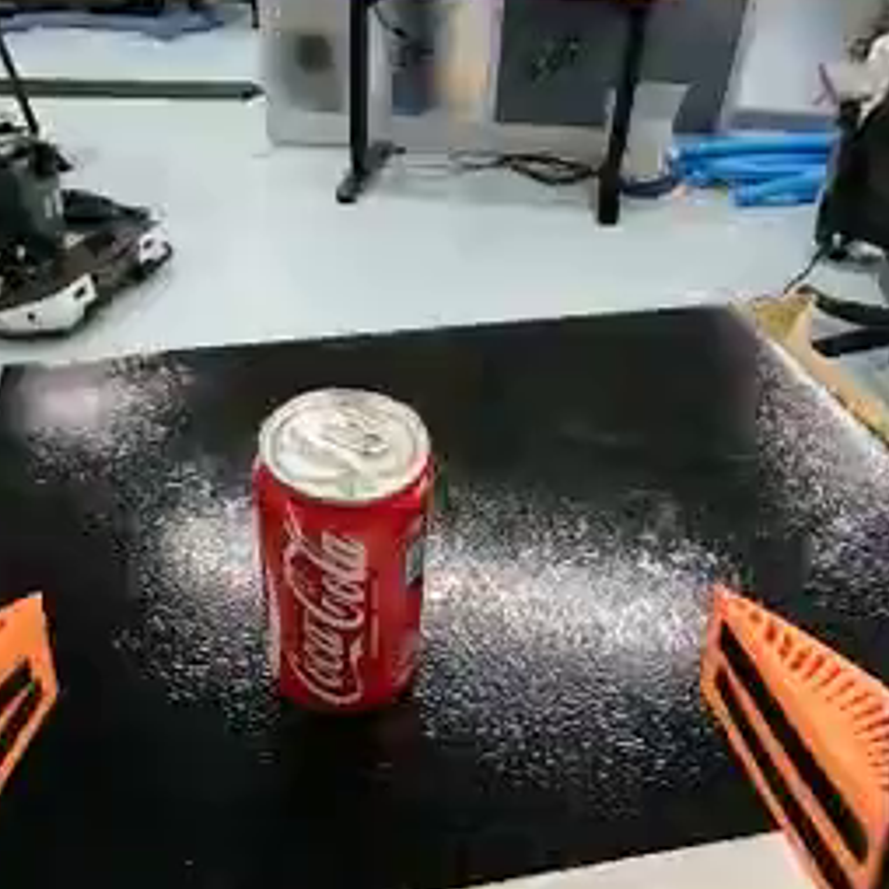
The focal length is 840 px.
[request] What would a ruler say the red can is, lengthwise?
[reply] Approximately 116 mm.
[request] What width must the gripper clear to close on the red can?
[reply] Approximately 55 mm.
